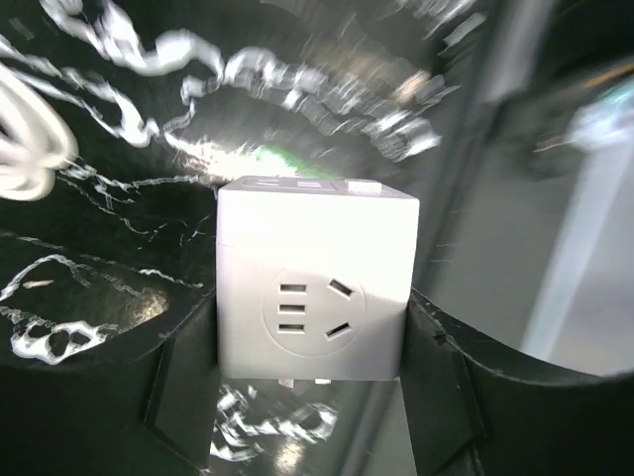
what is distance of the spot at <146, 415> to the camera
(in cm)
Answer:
7.3 cm
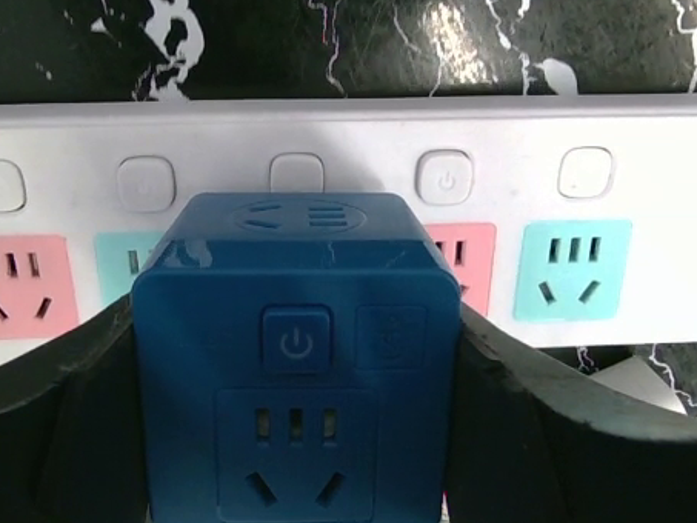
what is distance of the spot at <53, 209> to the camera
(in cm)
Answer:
16.1 cm
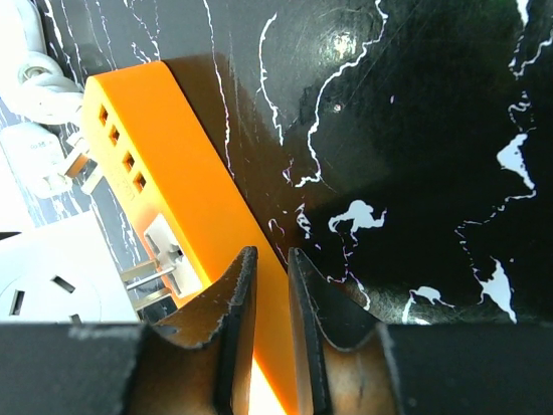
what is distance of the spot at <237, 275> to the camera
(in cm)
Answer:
11.5 cm
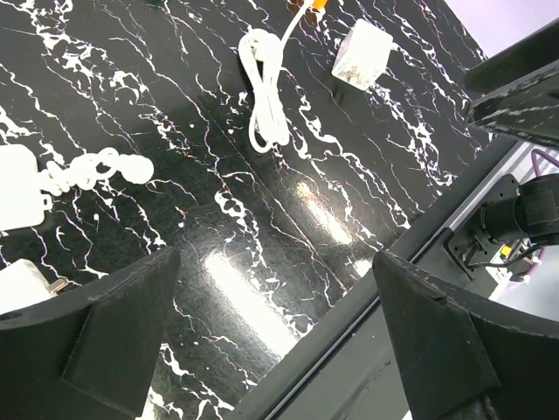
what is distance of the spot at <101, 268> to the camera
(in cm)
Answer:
36.0 cm
